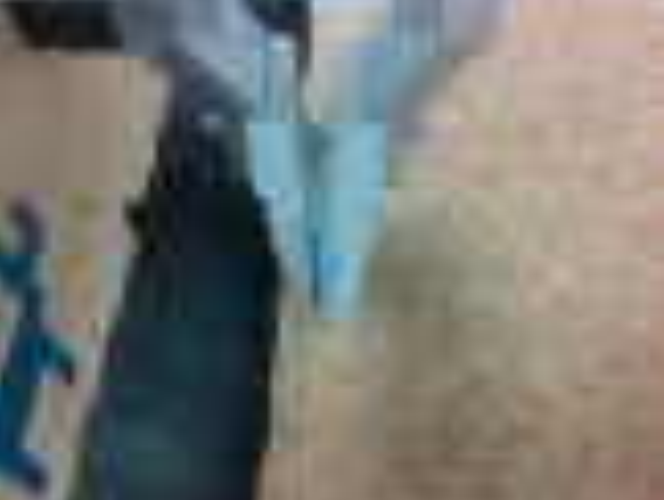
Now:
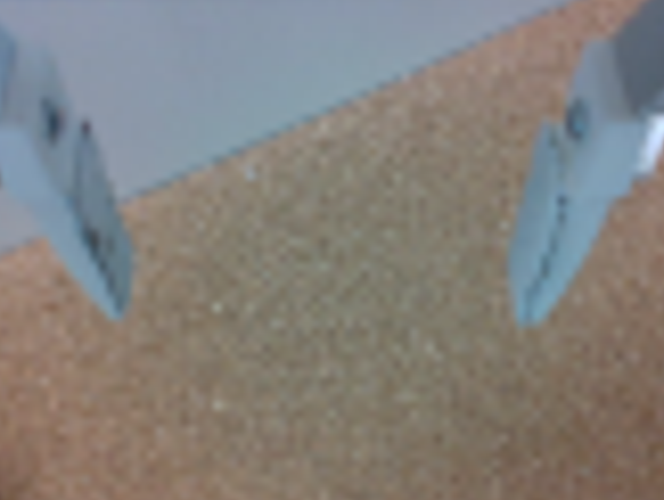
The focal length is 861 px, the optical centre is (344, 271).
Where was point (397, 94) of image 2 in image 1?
out of view
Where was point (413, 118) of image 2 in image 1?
out of view
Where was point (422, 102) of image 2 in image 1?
out of view
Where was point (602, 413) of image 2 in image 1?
out of view
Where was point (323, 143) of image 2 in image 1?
out of view
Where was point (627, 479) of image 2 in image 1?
out of view
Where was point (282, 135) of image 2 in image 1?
out of view
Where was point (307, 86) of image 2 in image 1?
out of view
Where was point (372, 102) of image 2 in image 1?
out of view
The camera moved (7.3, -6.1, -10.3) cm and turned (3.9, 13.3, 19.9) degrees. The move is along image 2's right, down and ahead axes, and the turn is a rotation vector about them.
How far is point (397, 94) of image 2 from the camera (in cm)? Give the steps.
Match in image 1: out of view, so can't triangulate
Estimated depth ≈ 50.1 cm
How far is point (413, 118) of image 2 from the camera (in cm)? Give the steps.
Match in image 1: out of view, so can't triangulate
Estimated depth ≈ 48.8 cm
